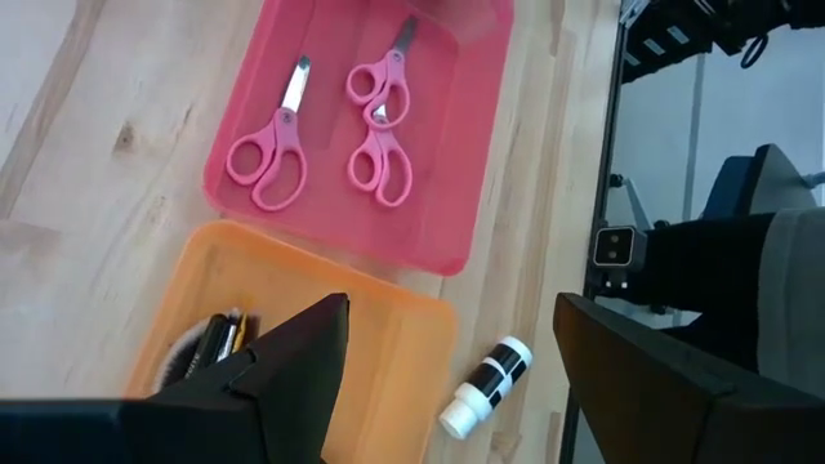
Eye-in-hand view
> The orange tray at x=241, y=271 gets reached by a sideways scan starting at the image centre if the scan goes which way, right or left?
left
> If the gripper visits the white paint bottle at x=482, y=392 and then comes home, is the homeward part of the trip rightward as seen from the wrist camera?
no
